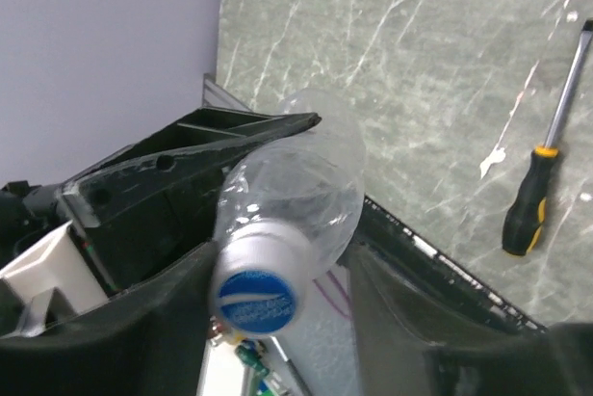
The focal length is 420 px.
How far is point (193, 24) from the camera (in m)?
0.69
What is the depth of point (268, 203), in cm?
15.1
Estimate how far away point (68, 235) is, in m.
0.20
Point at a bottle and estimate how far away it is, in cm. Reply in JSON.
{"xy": [291, 198], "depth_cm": 15.0}
